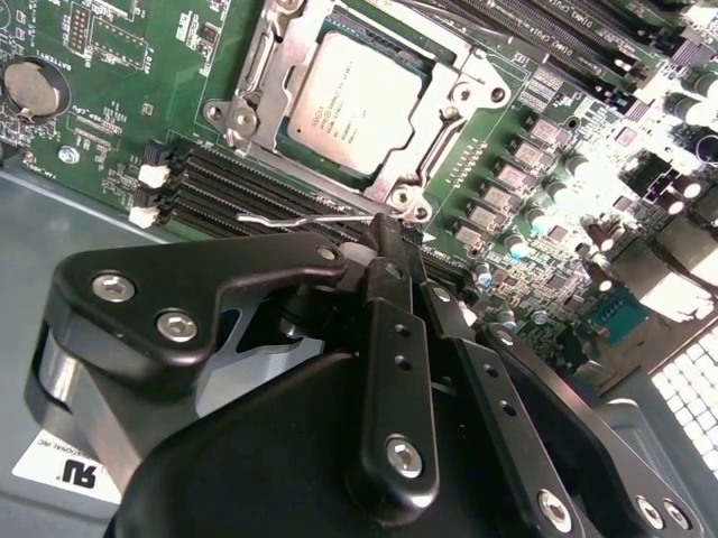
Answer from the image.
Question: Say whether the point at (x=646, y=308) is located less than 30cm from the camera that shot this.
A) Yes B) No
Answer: A

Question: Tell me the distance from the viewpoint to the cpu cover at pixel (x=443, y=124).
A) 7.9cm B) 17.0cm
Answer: B

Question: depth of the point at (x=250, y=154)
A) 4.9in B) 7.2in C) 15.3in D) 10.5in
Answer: B

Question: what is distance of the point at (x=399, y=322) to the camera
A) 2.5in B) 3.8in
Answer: B

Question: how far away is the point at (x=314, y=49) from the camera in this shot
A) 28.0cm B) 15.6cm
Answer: B

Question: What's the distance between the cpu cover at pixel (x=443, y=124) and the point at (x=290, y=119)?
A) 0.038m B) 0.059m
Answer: B

